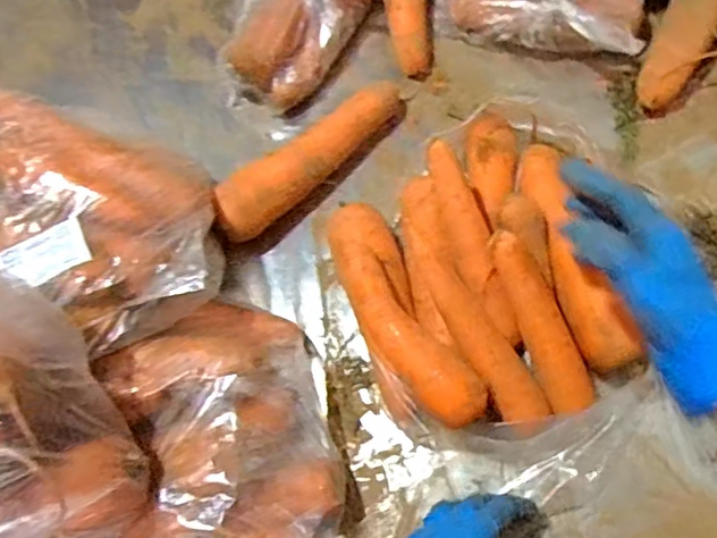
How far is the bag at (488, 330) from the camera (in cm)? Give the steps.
Endpoints: (426, 147), (565, 487)
Actual size ≈ 28.6 cm
Size in pixels = √((565 - 426)² + (487 - 147)²) = 367 px
Focal length ≈ 670 px
Depth = focal length × actual size / size in pixels = 670 × 28.6 / 367 = 52.2 cm
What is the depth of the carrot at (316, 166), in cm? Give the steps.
Endpoints: (219, 226), (399, 91)
Actual size ≈ 19.9 cm
Size in pixels = √((399 - 219)² + (226 - 91)²) = 225 px
Depth = focal length × actual size / size in pixels = 670 × 19.9 / 225 = 59.3 cm
